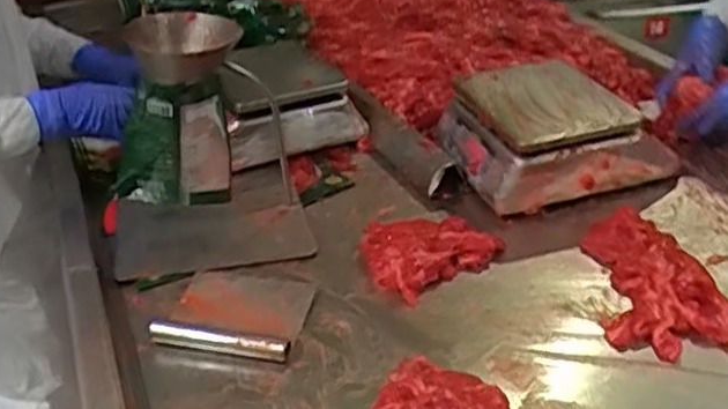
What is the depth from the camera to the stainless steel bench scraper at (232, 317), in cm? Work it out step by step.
Opposite edges: (152, 320), (293, 342)
Real size across the line of sight: about 16.2 cm
Apparent size = sqrt((293 - 152)^2 + (342 - 320)^2) = 143 px
Focal length: about 760 px
Distance from the camera = focal length * real size / apparent size = 760 * 16.2 / 143 = 86.1 cm
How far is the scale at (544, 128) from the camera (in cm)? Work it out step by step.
Opposite edges: (437, 126), (681, 166)
Real size across the line of sight: about 35.8 cm
Apparent size = sqrt((681 - 437)^2 + (166 - 126)^2) = 247 px
Distance from the camera = focal length * real size / apparent size = 760 * 35.8 / 247 = 110.2 cm
